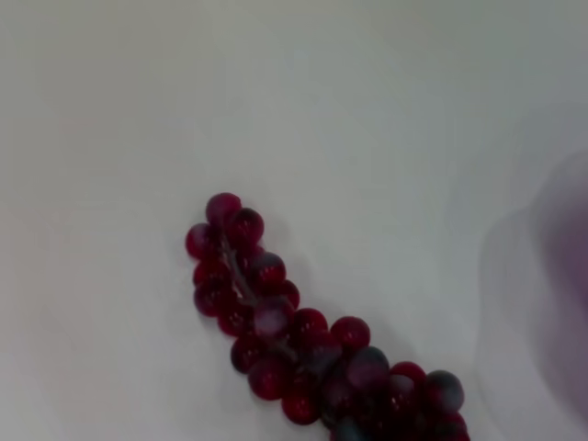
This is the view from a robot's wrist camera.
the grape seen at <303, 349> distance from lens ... 22 cm.
